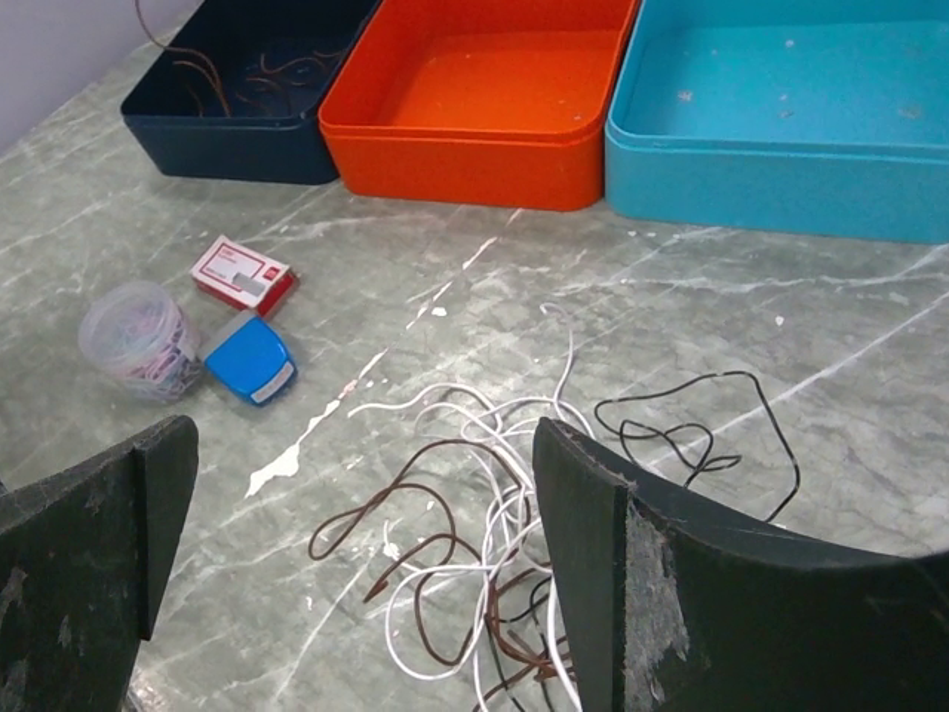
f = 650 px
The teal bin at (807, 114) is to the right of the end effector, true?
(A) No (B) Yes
(B)

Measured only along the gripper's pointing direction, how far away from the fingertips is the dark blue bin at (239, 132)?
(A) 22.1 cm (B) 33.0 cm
(B)

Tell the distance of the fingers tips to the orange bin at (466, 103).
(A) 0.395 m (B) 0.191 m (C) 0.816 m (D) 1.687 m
(A)

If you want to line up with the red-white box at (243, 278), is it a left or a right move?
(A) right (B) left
(B)

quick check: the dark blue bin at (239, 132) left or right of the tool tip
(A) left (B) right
(A)

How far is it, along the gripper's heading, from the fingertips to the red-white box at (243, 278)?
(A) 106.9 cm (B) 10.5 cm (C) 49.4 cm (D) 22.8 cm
(D)

